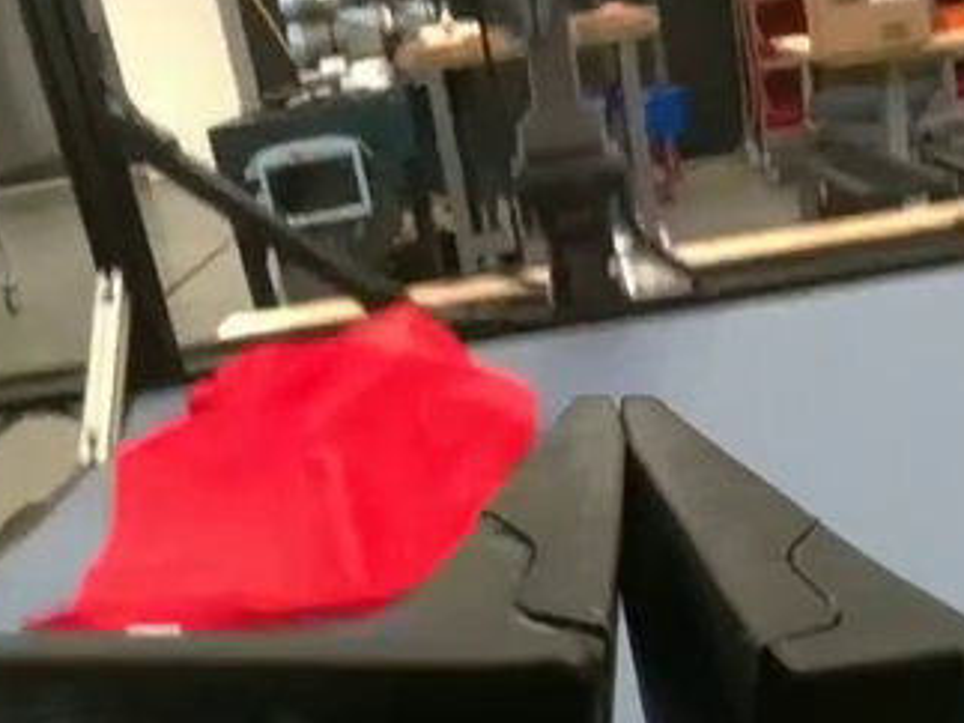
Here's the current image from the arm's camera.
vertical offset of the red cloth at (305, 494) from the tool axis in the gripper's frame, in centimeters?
down by 24 centimetres
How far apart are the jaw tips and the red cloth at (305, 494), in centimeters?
roughly 44 centimetres
